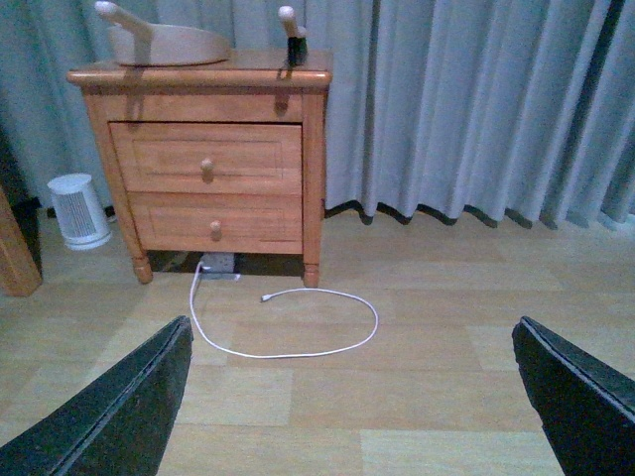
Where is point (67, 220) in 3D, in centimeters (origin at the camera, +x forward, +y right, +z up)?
(106.0, -67.3, 5.9)

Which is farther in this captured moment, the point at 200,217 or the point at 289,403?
the point at 200,217

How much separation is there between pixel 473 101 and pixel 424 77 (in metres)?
0.133

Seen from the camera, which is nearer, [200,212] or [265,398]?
[265,398]

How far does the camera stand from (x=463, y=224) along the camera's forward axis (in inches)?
49.19

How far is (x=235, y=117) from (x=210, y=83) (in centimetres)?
7.4

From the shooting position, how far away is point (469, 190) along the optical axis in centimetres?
112.3

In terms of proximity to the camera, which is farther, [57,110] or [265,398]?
[57,110]

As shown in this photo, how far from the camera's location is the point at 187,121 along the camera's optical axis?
0.748 m

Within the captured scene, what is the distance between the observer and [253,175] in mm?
805

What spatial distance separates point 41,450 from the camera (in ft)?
0.200

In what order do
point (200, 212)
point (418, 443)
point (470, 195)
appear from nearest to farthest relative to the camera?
point (418, 443), point (200, 212), point (470, 195)

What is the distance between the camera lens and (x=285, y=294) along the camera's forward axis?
3.161 feet

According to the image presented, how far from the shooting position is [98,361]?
2.522ft

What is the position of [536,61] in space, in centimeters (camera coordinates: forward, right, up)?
(92.3, 51.8, 42.6)

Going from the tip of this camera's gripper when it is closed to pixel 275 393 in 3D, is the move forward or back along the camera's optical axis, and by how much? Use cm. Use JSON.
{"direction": "forward", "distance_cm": 61.3}

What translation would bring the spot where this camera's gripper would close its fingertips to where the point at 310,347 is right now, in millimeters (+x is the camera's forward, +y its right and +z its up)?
(713, -21, -194)

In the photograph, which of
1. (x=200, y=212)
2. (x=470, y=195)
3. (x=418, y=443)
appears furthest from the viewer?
(x=470, y=195)

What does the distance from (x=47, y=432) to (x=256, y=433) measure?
654mm

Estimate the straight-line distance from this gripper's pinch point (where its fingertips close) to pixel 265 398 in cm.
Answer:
66.5

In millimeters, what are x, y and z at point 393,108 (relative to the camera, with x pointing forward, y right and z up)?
(1002, 196, 341)

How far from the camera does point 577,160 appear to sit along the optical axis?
1.021 meters

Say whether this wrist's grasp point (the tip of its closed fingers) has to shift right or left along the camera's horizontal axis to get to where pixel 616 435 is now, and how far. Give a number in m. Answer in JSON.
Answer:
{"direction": "right", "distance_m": 0.046}

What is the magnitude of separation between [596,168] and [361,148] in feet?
2.026

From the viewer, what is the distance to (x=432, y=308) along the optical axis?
0.925 meters

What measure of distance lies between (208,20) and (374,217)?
2.386 ft

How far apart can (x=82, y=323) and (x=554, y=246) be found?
1.250 meters
